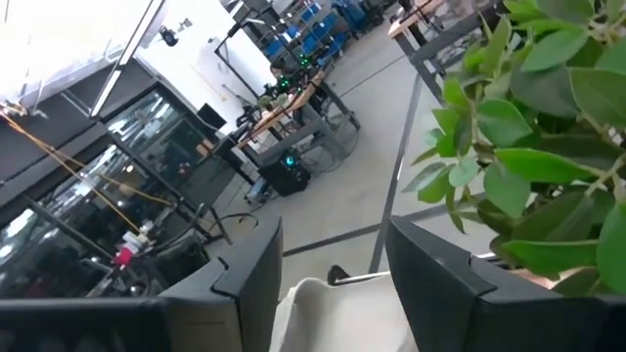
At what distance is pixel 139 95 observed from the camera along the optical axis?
16.796ft

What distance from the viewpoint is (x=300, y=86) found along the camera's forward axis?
3.735 m

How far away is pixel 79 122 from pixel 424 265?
567.2cm

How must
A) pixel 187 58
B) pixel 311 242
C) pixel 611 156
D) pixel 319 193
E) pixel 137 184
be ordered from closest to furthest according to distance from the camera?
pixel 611 156
pixel 311 242
pixel 319 193
pixel 137 184
pixel 187 58

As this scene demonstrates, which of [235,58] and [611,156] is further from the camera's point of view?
[235,58]

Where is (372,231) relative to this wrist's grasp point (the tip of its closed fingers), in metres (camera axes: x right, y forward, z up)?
(0.437, 2.227, -0.411)

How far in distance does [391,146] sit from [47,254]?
4.280 meters

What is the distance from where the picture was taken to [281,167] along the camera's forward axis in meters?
3.629

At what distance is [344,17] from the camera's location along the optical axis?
5.988 meters

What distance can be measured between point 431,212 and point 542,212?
202.2 centimetres

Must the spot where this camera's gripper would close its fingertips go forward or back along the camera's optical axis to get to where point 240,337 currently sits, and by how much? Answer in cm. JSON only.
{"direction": "back", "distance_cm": 4.8}

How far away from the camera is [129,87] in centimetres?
509.3

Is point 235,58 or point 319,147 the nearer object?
point 319,147

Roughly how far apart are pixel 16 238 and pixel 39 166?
94.1cm

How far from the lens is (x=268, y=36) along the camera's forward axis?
505.7 cm

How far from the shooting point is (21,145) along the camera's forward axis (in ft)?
13.386

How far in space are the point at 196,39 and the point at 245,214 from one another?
314.8 cm

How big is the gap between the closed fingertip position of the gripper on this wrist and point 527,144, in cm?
13.1

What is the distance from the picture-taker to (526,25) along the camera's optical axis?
19.5 centimetres

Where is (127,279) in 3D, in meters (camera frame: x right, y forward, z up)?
(-2.145, 3.687, -1.246)

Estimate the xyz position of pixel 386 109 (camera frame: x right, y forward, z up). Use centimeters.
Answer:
(91.6, 384.9, 77.1)

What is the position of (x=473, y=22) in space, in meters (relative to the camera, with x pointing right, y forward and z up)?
(1.322, 2.559, 1.216)

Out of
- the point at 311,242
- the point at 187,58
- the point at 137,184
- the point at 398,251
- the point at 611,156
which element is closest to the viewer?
the point at 398,251

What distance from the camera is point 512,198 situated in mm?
172

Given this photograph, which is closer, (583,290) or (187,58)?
(583,290)

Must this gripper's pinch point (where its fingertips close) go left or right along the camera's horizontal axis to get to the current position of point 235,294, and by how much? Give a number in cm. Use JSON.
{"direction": "left", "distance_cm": 2.5}

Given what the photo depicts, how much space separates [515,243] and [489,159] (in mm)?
54
